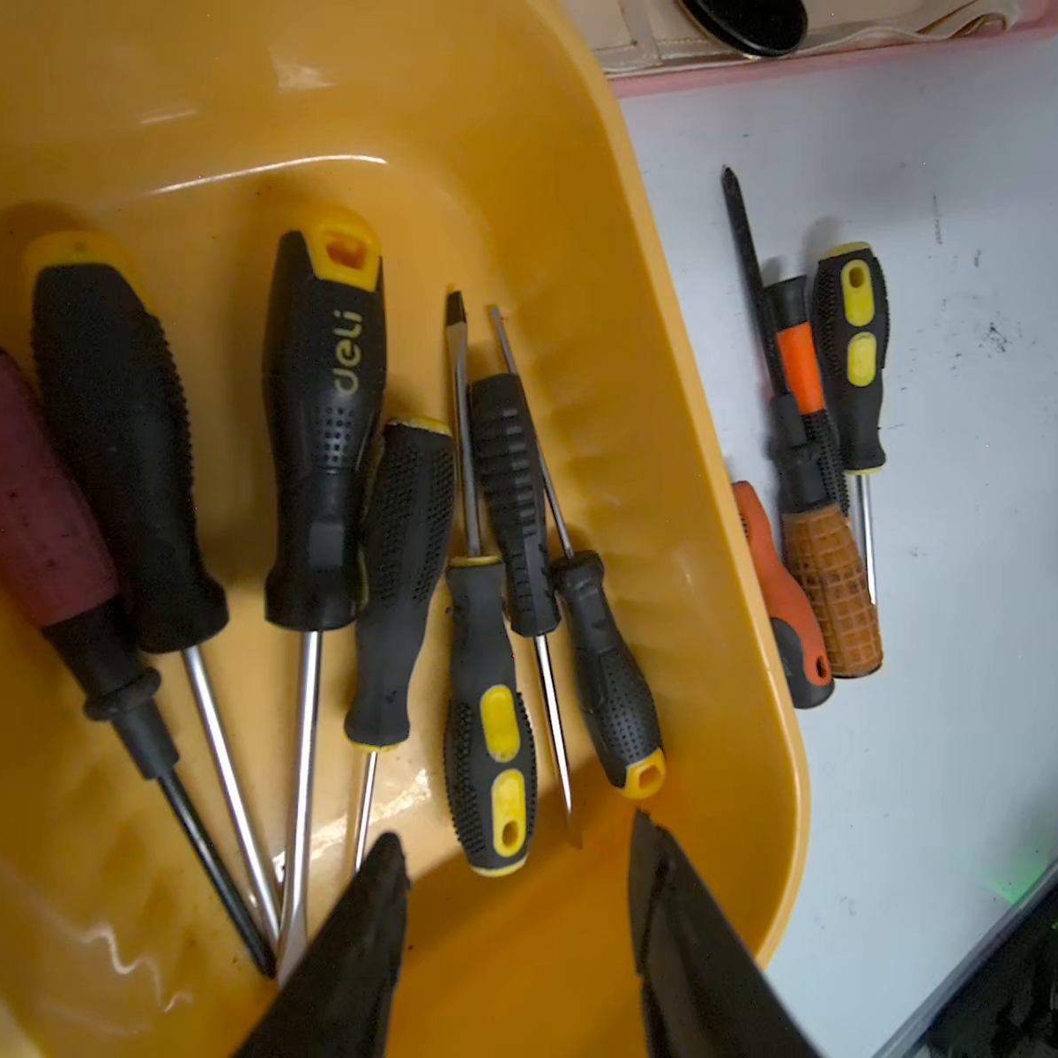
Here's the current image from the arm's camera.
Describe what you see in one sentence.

Several screwdrivers lie in a yellow-orange plastic tray between my dark gripper fingers and beyond them, with more hand tools on the pale surface to the right.

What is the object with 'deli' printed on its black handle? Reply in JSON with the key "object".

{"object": "screwdriver"}

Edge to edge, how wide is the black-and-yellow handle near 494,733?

Somewhere near 0.022 m.

